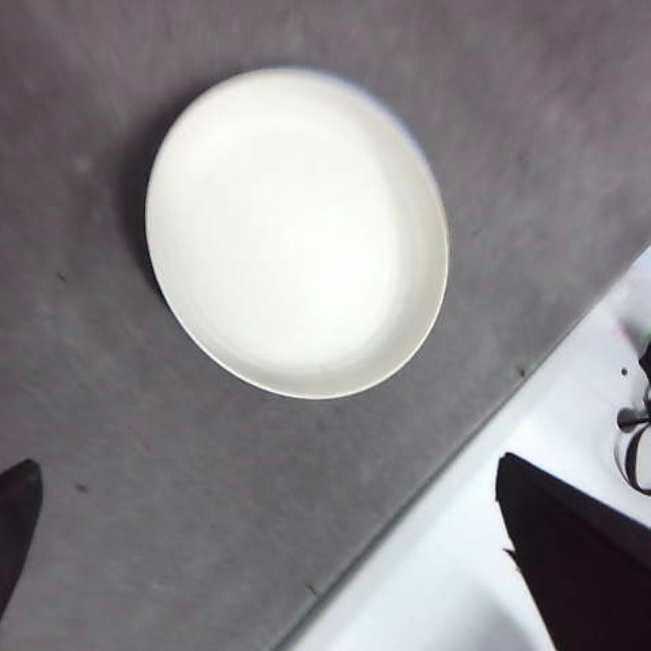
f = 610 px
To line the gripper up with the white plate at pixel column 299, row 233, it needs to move 16 mm to the right.
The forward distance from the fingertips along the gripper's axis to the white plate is 290 mm.
